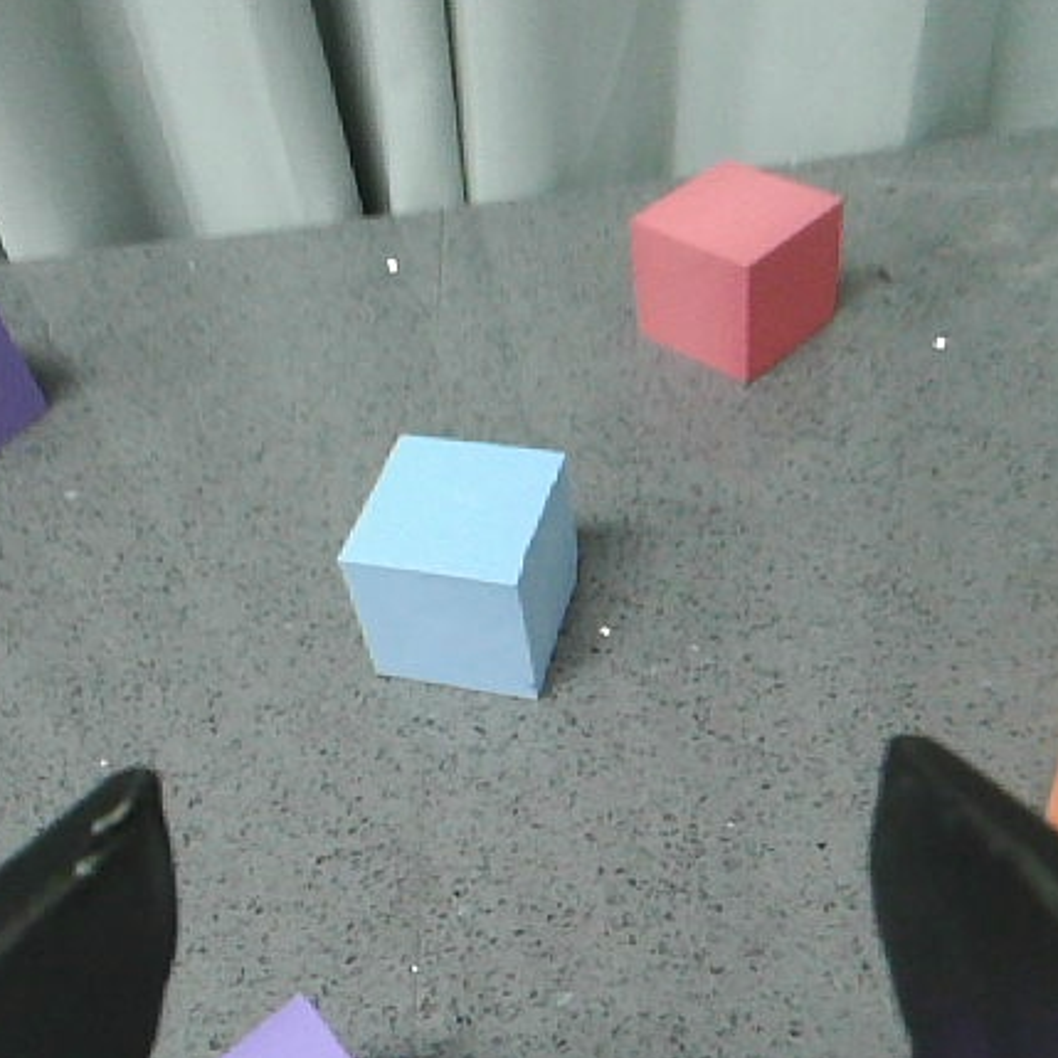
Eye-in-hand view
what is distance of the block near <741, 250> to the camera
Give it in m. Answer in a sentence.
The estimated depth of the block near <741, 250> from the camera is 0.475 m.
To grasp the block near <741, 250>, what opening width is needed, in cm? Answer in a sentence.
To fit around the block near <741, 250>, the fingers should spread 9.2 cm.
